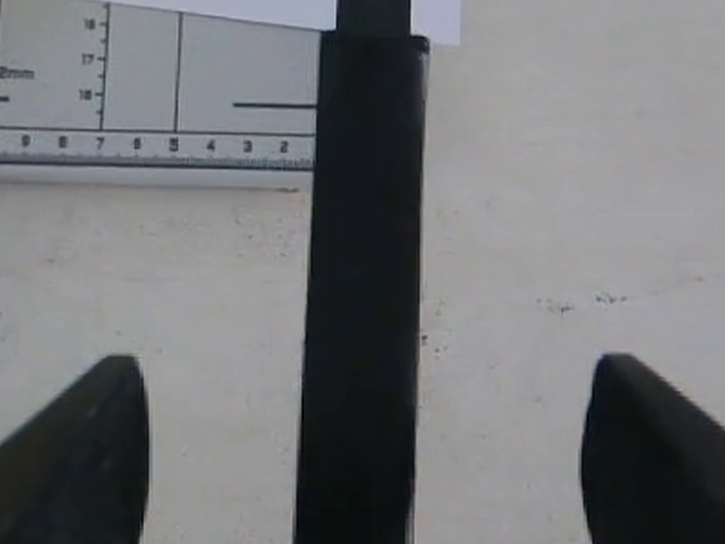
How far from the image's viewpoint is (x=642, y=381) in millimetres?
110

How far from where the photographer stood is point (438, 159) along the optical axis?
0.285 metres

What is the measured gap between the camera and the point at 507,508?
0.284m

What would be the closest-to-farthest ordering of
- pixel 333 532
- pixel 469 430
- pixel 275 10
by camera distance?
pixel 333 532
pixel 275 10
pixel 469 430

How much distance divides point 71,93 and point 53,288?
6.5cm

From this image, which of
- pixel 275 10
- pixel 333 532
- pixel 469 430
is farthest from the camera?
pixel 469 430

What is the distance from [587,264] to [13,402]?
0.602 feet

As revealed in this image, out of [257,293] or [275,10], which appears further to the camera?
[257,293]

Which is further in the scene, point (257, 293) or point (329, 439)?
point (257, 293)

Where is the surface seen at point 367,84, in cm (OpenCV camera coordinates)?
(0.1, -3.3, 15.5)

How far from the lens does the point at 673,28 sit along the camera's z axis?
11.22 inches

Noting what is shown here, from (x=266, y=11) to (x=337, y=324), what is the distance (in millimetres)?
132

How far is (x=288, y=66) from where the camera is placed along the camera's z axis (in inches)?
9.85

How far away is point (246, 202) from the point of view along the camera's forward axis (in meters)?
0.285

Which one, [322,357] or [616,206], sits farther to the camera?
[616,206]

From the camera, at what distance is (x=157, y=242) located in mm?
285

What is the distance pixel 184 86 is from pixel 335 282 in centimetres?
12.5

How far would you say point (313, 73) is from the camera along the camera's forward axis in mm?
250

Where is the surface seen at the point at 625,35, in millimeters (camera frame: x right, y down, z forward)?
(86, -77, 285)

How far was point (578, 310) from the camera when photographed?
0.932ft

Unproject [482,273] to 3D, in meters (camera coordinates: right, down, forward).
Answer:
(0.038, 0.000, 0.284)

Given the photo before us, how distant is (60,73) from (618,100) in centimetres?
17.2

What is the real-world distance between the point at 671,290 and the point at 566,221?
3.9 centimetres
